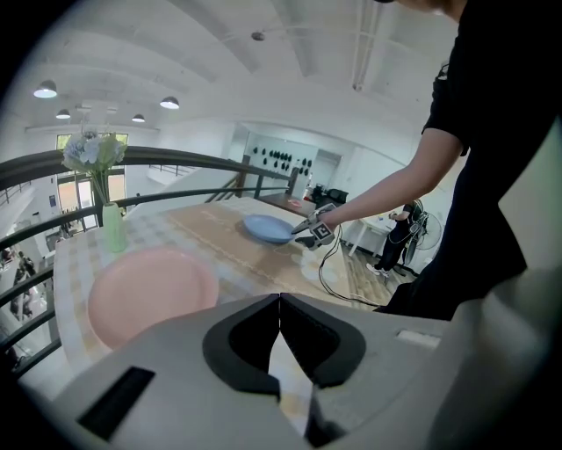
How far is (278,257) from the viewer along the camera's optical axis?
45.8cm

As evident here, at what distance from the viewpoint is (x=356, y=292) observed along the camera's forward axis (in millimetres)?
1497

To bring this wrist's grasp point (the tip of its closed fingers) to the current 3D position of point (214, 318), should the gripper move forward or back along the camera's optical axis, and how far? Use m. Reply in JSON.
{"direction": "back", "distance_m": 0.048}

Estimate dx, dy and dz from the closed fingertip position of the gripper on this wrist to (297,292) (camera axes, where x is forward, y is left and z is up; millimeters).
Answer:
(220, -37, -121)

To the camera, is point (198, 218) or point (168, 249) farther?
point (198, 218)

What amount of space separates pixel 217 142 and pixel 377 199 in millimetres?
4418

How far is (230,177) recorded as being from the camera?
9.834ft

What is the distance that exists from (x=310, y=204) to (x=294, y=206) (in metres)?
0.541

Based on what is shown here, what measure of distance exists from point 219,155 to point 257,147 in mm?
1678

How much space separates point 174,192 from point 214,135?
3.875 metres

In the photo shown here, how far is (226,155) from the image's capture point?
3465 mm

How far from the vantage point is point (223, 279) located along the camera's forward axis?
301 millimetres

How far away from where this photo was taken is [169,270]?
247mm

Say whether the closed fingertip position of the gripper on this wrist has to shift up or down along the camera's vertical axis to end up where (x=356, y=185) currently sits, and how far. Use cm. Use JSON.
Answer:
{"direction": "up", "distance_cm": 94.3}

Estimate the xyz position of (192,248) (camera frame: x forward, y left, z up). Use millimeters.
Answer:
(359, 264, -66)

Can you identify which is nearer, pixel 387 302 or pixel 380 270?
pixel 387 302

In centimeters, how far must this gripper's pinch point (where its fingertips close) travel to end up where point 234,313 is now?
5.4

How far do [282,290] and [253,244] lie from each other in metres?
0.214

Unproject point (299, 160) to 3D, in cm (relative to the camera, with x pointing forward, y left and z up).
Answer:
(427.9, -67.3, 227.2)

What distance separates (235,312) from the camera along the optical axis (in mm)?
71

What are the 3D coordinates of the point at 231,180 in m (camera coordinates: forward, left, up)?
(3.042, 1.188, 1.116)

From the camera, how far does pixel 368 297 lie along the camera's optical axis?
1.431m

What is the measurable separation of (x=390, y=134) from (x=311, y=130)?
1.713m

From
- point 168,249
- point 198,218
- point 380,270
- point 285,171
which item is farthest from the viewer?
point 285,171

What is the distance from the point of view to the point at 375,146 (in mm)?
2178

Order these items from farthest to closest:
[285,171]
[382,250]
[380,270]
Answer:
[285,171] > [382,250] > [380,270]

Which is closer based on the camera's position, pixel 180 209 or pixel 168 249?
pixel 168 249
